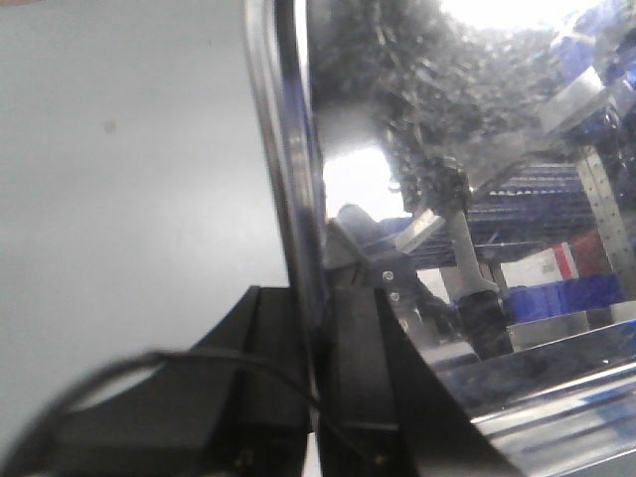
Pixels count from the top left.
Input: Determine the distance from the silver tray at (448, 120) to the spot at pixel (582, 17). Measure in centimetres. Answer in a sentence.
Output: A straight line from the silver tray at (448, 120) to the spot at pixel (582, 17) would be 6.4 cm long.
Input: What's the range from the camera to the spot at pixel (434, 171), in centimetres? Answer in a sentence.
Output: The depth of the spot at pixel (434, 171) is 18.5 cm.
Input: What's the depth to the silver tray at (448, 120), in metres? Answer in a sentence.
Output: Along the camera's viewing axis, the silver tray at (448, 120) is 0.180 m out.
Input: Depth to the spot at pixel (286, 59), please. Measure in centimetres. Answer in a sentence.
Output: From where the picture was taken, the spot at pixel (286, 59) is about 13.8 cm away.
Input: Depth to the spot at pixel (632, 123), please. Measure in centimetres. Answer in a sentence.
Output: The spot at pixel (632, 123) appears at a camera distance of 21.4 cm.
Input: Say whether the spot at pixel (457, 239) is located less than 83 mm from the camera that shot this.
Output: no
